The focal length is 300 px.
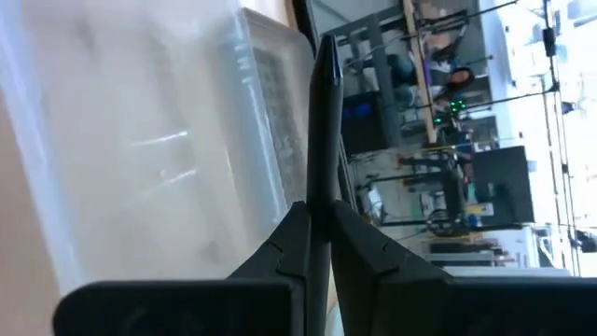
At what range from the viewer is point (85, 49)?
14.9cm

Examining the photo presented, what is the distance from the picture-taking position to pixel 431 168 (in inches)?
126.65

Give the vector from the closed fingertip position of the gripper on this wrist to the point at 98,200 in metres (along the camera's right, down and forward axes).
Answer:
(-0.106, -0.002, 0.035)

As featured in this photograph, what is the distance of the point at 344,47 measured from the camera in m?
3.079

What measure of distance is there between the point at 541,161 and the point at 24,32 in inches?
167.10

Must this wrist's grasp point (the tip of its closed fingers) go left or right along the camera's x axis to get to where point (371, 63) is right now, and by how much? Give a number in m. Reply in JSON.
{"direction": "right", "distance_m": 0.699}

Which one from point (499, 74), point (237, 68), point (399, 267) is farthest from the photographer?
point (499, 74)

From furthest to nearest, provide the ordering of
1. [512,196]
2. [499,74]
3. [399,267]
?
[499,74] > [512,196] > [399,267]

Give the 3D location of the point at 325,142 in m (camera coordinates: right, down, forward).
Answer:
(0.008, -0.007, 0.090)

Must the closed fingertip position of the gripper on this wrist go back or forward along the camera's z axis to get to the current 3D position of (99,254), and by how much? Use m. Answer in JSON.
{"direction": "forward", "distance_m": 0.032}

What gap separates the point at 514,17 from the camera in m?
3.141

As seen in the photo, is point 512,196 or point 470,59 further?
point 470,59

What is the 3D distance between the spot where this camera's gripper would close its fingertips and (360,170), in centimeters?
331.7

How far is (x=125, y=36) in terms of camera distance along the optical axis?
0.169 m

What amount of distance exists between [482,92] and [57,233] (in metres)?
4.019

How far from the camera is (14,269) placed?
0.117 metres

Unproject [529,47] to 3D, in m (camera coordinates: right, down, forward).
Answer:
(2.435, -1.247, 3.142)

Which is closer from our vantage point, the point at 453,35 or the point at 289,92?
the point at 289,92

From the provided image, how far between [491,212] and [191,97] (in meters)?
3.158

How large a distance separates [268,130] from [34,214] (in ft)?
0.444

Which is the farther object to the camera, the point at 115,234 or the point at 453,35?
the point at 453,35

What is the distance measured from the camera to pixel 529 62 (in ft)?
10.388

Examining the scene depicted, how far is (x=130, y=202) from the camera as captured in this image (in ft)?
0.518

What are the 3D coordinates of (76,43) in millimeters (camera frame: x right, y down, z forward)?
(-107, -59, 145)

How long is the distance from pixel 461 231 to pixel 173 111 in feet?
10.750

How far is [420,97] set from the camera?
2739mm

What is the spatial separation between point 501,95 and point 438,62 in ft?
3.092
